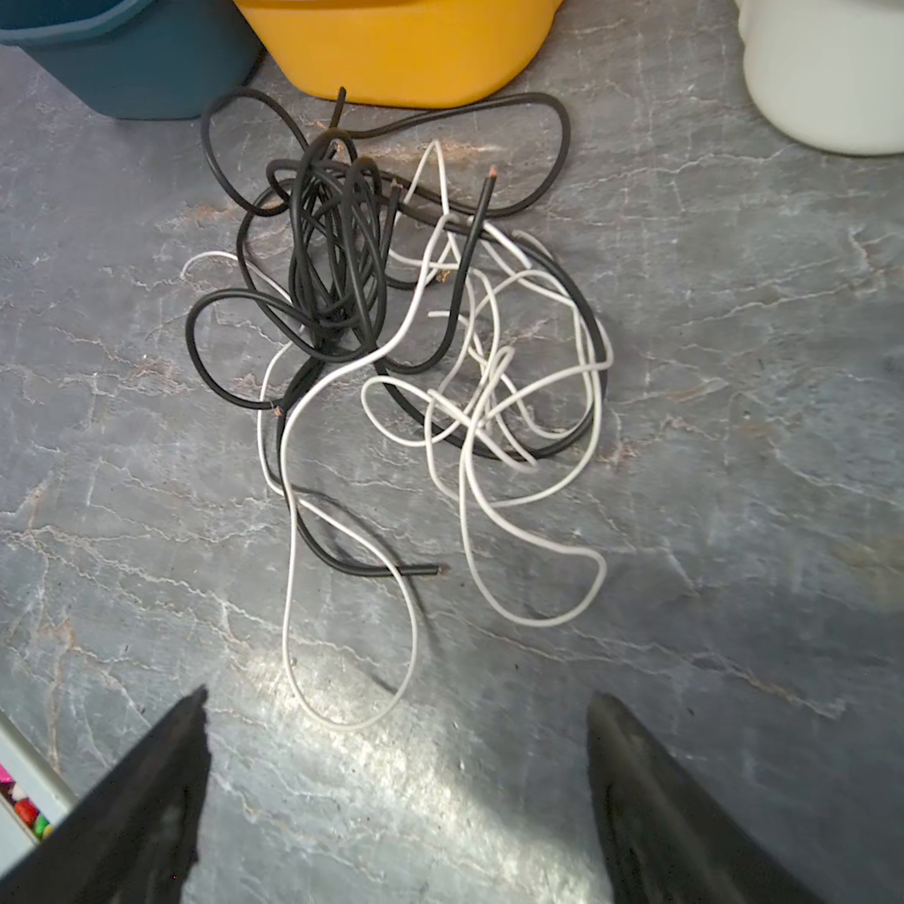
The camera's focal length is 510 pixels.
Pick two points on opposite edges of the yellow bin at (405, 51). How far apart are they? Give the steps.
Real span ≈ 12.0 cm
Edges: (271, 53), (535, 53)
Apparent span = 535 - 271 = 264 px
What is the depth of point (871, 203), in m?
0.159
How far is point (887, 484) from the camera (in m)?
0.139
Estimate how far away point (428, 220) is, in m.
0.216
